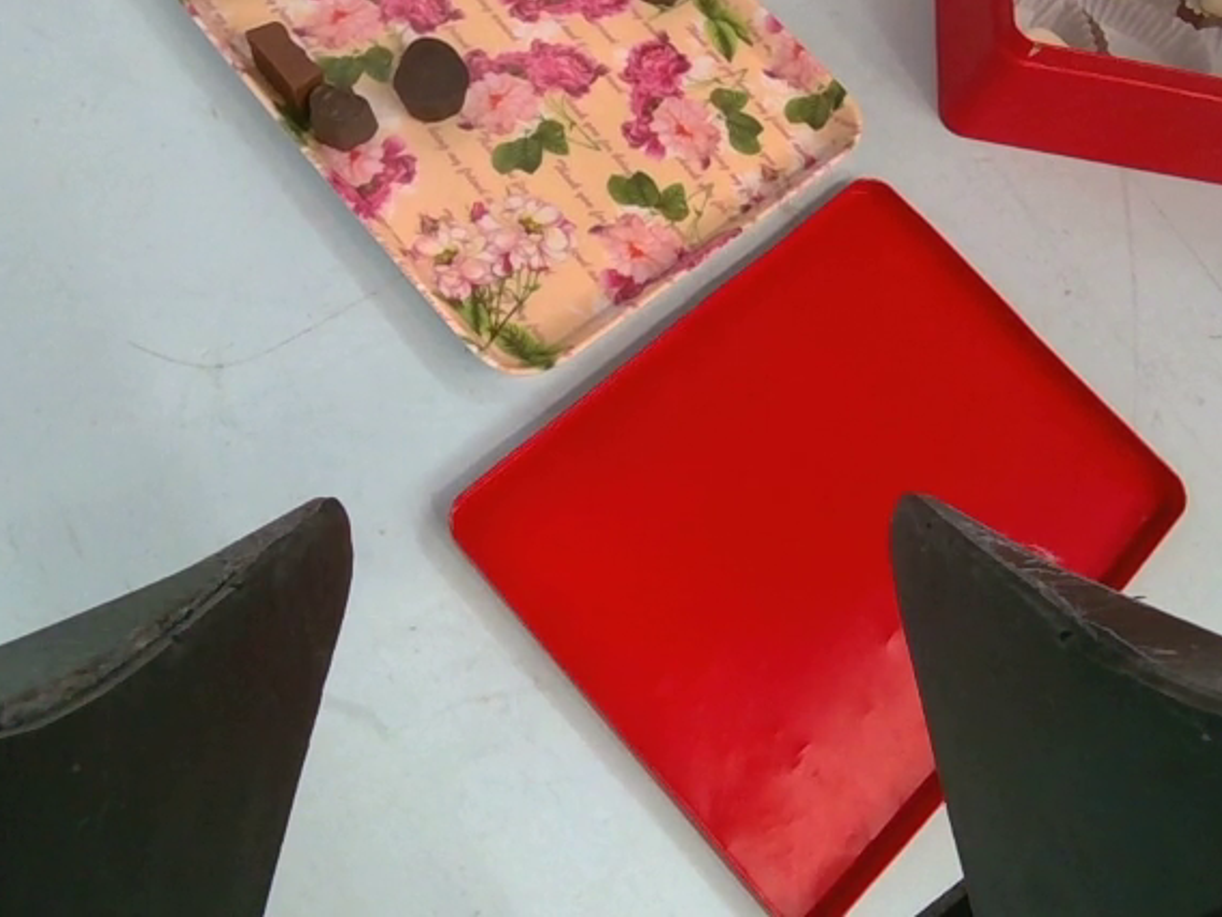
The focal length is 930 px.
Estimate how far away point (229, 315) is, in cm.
36.2
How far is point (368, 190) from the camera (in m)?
0.386
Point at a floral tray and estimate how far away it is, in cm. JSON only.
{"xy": [655, 119], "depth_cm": 41.7}
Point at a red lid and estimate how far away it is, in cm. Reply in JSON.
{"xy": [674, 530], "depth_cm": 36.0}
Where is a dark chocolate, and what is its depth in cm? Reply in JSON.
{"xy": [433, 72], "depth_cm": 38.5}
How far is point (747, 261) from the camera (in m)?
0.406
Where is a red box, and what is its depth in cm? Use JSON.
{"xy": [1059, 100], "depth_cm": 41.3}
